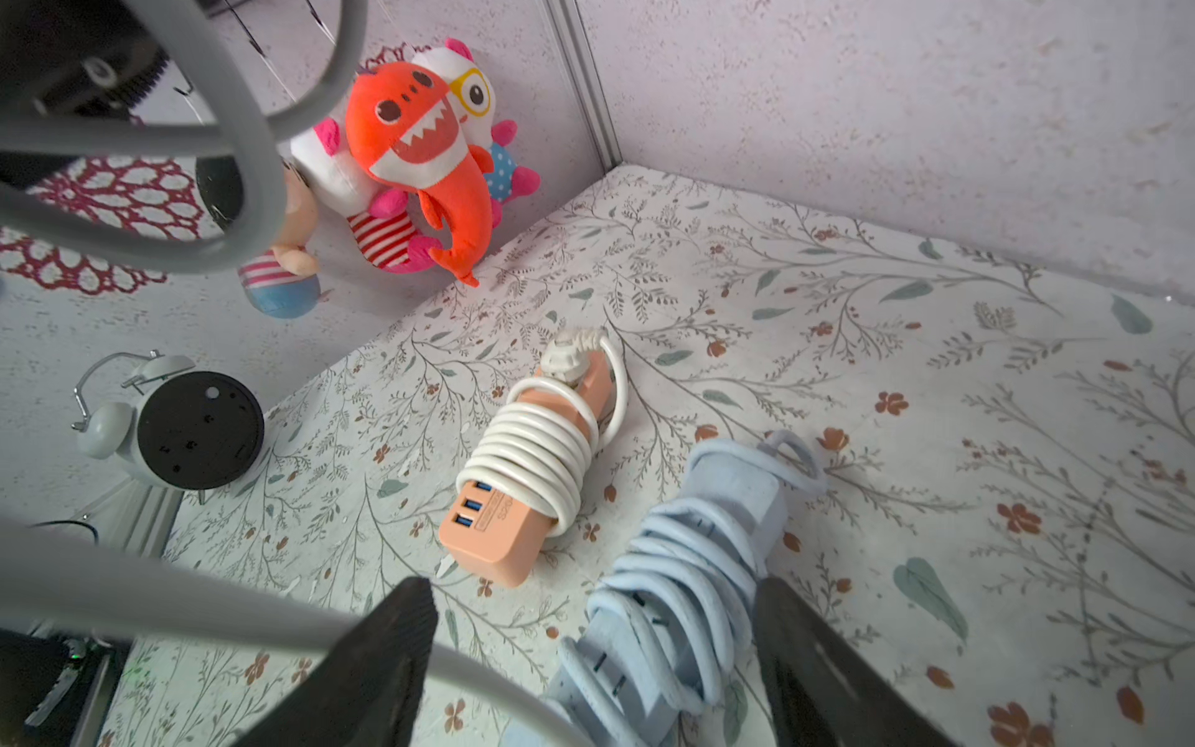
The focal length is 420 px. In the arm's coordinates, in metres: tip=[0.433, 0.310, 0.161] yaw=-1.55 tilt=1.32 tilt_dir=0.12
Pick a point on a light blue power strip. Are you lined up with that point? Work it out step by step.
Light blue power strip: pixel (685, 582)
Spot straight below the gripper: (690, 709)
Error right in the image: about 0.007 m
Error up in the image: about 0.038 m
Image right, in the arm's axes = (cos(yaw), sin(yaw)) = (cos(-1.55), sin(-1.55)) = (0.021, -1.000)
Image up, in the arm's axes = (-sin(yaw), cos(yaw)) = (1.000, 0.021)
Move = error right * image right + error up * image up = 0.007 * (0.021, -1.000) + 0.038 * (1.000, 0.021) = (0.038, -0.006) m
Goal = tip + move = (0.433, 0.310) + (0.038, -0.006) = (0.471, 0.304) m
Length of the move = sqrt(0.038^2 + (-0.006)^2) = 0.038 m
Lined up (within 0.02 m)? 0.038 >= 0.02, so no
